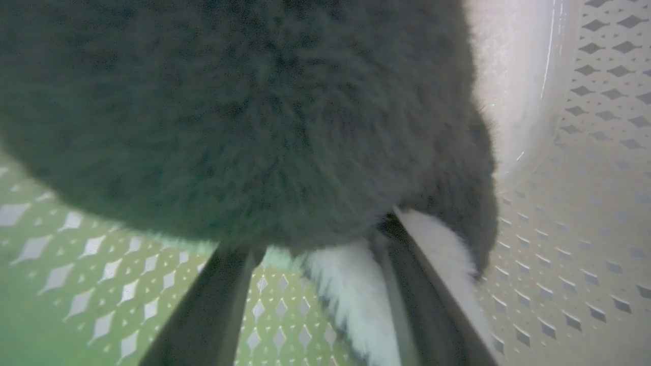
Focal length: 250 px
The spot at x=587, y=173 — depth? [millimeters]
136
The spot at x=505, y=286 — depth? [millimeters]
125
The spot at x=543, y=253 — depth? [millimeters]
131
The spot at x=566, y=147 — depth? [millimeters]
147
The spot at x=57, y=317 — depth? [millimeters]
83
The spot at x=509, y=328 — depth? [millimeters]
108
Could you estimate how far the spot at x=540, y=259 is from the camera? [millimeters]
130
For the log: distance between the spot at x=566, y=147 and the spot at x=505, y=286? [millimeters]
98
